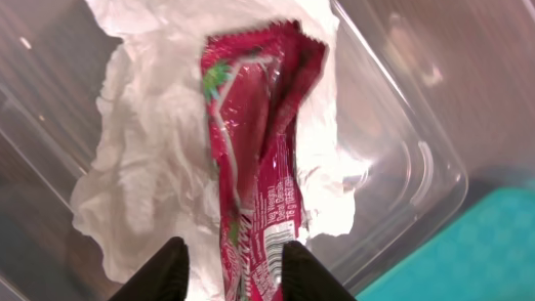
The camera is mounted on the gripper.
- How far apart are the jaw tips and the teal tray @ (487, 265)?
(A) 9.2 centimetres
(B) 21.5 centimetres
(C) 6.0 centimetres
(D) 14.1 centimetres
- (B)
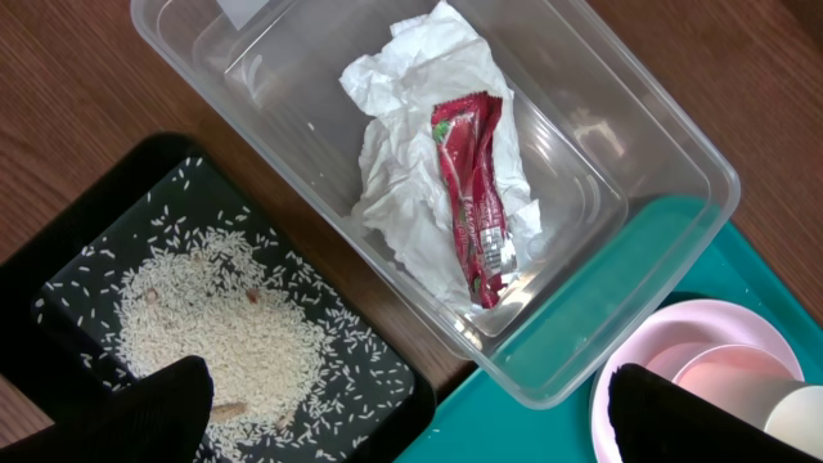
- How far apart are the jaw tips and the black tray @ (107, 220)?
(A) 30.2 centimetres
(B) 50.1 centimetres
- (A)
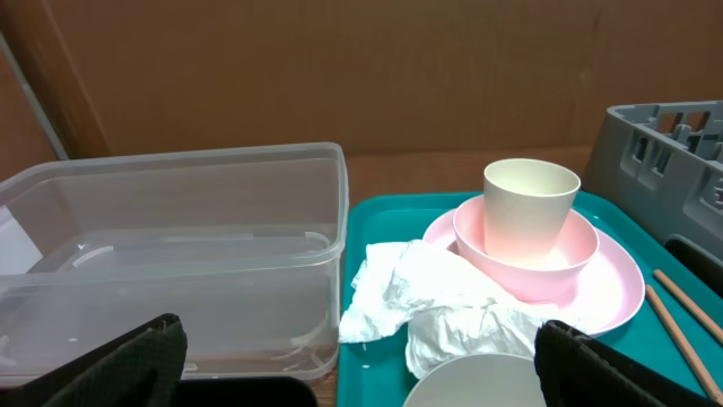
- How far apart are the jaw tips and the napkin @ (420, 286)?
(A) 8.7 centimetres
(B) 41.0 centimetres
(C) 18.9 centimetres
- (C)
